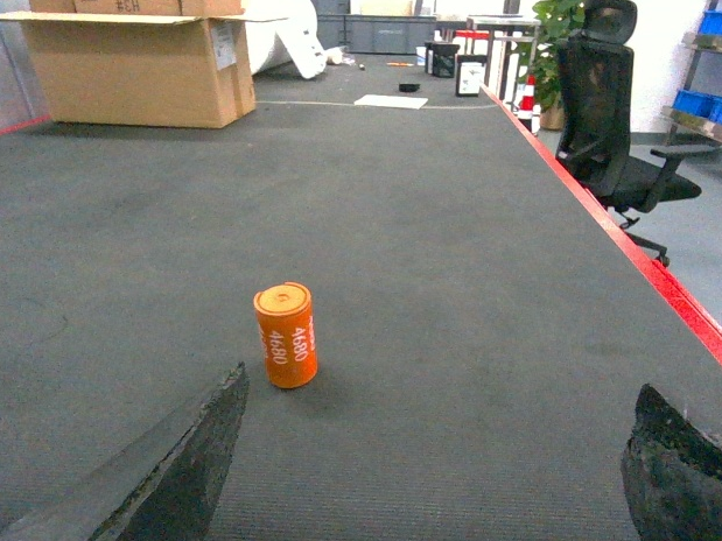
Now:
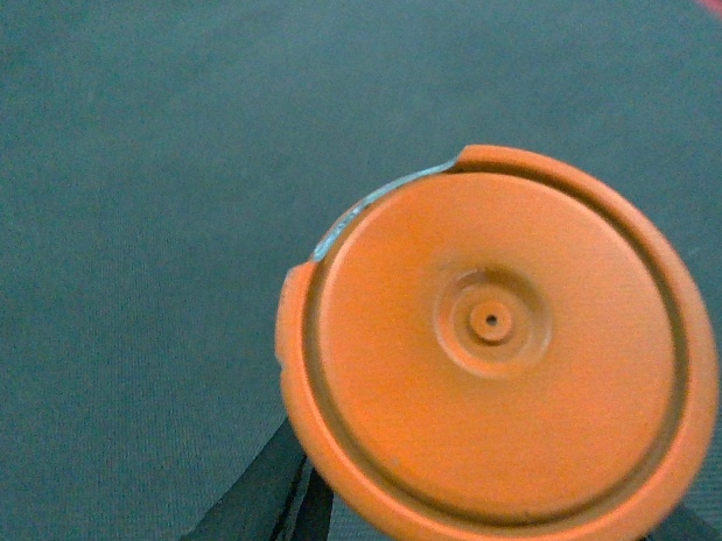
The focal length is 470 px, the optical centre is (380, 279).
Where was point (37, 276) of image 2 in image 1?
[151, 285]
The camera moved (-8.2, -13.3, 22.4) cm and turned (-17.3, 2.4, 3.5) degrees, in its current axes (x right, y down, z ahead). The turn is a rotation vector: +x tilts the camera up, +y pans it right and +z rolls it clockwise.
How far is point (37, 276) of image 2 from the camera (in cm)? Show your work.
In image 1: (151, 285)
Lens distortion: small
Without the rotation = (151, 285) rotated by (17.3, -2.4, -3.5) degrees = (113, 154)
Shift in y = 154 - 276 = -122 px
Pixels from centre = 154 - 279 = -125 px
Depth = (focal length * move down - pixels from centre * move ahead) / shift = (470 * (-13.3) - (-125) * 22.4) / (-122) = (-6251 - (-2800)) / (-122) = -3451 / (-122) = 28.3 cm
